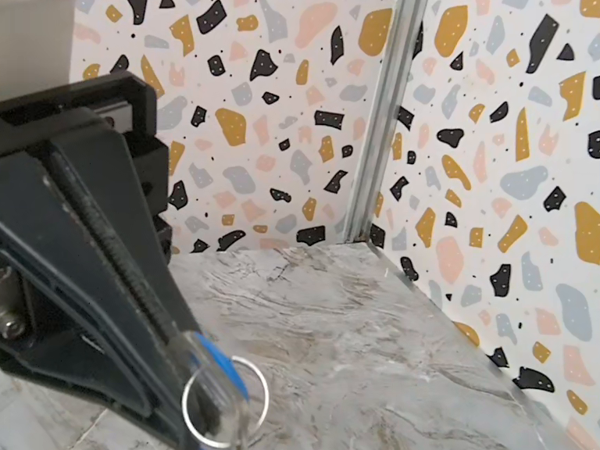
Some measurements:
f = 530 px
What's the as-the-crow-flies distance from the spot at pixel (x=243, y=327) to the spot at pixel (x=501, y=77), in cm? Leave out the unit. 43.6
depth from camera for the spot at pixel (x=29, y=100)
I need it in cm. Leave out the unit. 14.7
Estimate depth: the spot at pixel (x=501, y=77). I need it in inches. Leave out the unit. 27.4
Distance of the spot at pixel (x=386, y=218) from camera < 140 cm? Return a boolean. True
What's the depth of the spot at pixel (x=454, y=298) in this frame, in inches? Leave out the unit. 30.4
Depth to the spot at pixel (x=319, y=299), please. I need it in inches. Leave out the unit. 28.5
